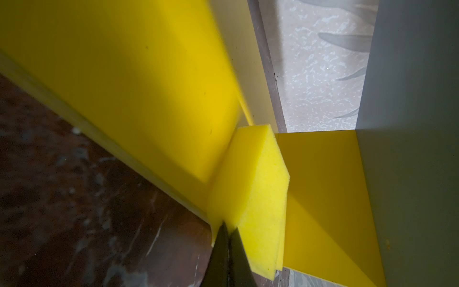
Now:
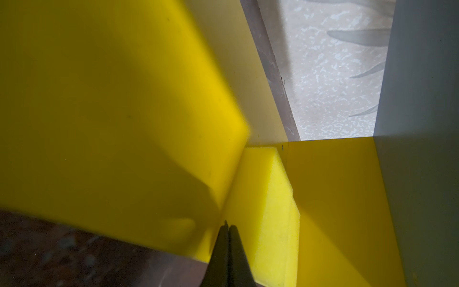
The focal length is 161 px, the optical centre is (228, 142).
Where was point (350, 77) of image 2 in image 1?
[336, 79]
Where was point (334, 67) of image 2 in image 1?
[322, 68]
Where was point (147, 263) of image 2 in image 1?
[150, 202]
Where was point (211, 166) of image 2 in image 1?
[212, 126]
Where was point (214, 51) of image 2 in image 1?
[220, 21]
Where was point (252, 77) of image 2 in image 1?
[250, 60]
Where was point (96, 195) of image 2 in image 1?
[114, 108]
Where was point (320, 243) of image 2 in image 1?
[306, 222]
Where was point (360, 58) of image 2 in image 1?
[346, 61]
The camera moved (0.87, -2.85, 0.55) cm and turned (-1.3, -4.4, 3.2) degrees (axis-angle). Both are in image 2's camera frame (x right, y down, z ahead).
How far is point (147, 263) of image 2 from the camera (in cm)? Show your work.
Same point in image 1: (150, 202)
Lens distortion: small, but non-square pixels can throw off triangulation
Depth ~ 8.2 cm
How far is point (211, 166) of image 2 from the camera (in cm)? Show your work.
Same point in image 1: (212, 126)
Lens distortion: small
Corrected for the turn = (212, 126) rotated by (1.3, 4.4, -3.2) degrees = (223, 123)
Parallax in y = 123 - 166 = -43 px
Pixels from centre = 123 - 142 = -19 px
Depth = (focal length * move down - pixels from centre * move ahead) / parallax = (161 * (-2.85) - (-19) * 0.55) / (-43) = (-458.85 - (-10.45)) / (-43) = -448.4 / (-43) = 10.4 cm
